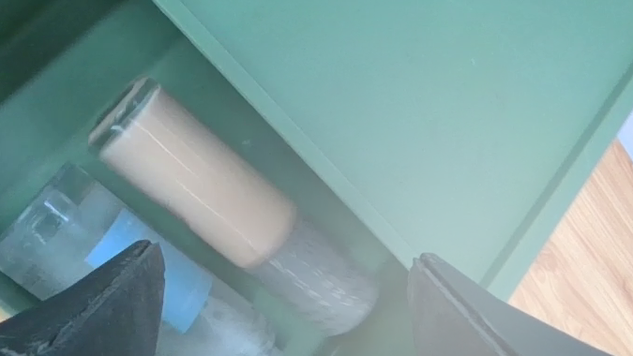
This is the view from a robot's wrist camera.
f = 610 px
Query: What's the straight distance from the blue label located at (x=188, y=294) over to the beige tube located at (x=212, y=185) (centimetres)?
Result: 3.8cm
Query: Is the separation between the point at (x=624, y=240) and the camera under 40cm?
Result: no
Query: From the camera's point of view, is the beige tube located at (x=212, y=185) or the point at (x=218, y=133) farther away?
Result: the point at (x=218, y=133)
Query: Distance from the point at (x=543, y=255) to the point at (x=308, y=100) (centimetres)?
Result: 39.2cm
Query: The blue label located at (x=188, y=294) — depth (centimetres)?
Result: 20.2cm
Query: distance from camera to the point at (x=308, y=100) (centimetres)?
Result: 19.0cm
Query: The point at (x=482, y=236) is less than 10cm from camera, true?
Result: no
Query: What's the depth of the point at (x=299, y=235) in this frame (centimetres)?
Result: 22.1cm
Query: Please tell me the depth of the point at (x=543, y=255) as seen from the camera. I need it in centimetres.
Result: 51.8cm
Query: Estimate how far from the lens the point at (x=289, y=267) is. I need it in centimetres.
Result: 21.8cm
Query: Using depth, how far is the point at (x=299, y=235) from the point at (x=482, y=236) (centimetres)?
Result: 6.5cm
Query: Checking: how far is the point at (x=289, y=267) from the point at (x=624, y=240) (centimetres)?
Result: 45.2cm
